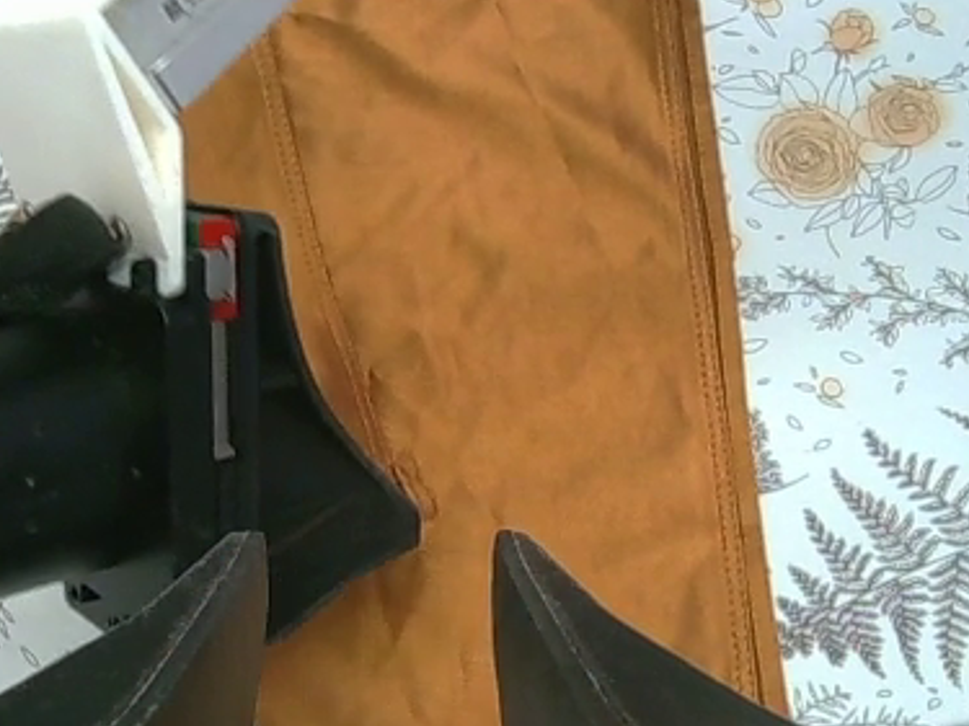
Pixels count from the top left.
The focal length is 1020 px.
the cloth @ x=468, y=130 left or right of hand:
Right.
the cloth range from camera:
39 centimeters.
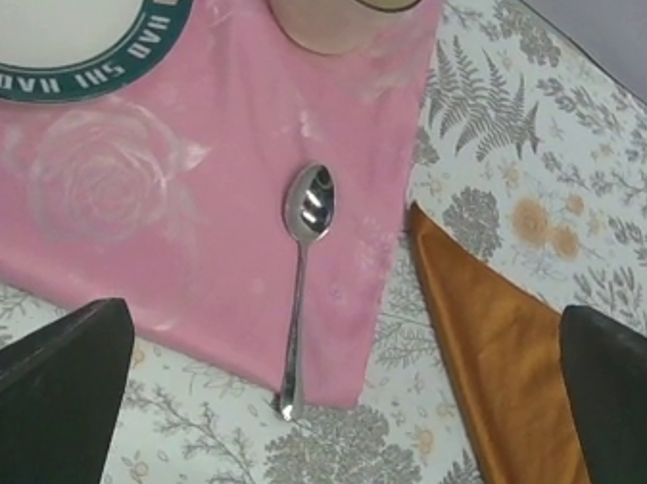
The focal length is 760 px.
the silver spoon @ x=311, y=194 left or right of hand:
Left.
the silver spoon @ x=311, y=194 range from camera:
50 centimeters.
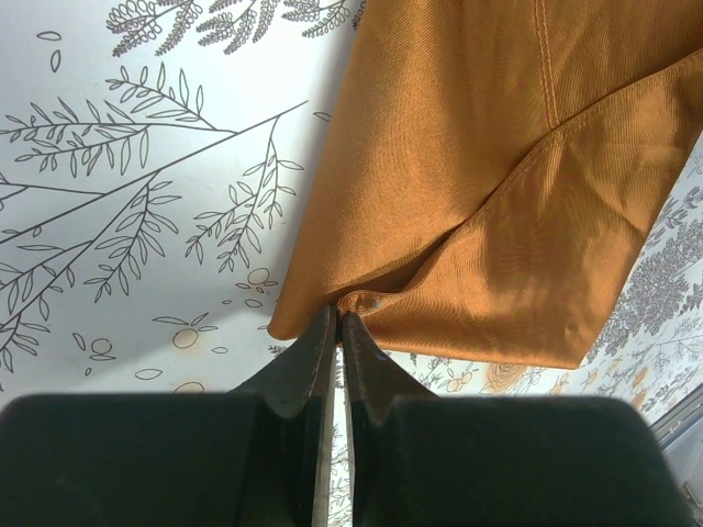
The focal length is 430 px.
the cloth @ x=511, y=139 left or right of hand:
Right.
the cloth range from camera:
19 centimeters.
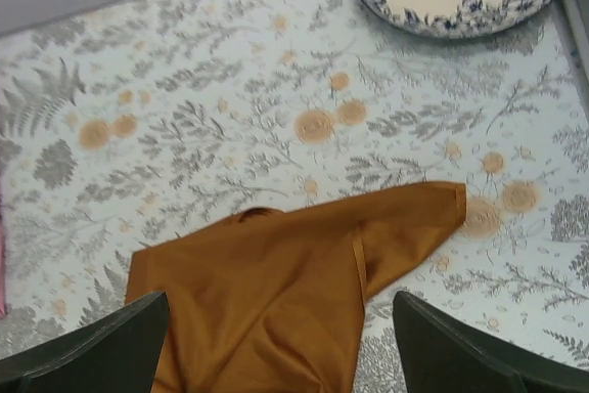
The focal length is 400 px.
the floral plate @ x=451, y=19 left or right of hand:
Right.
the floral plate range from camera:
40 centimeters.
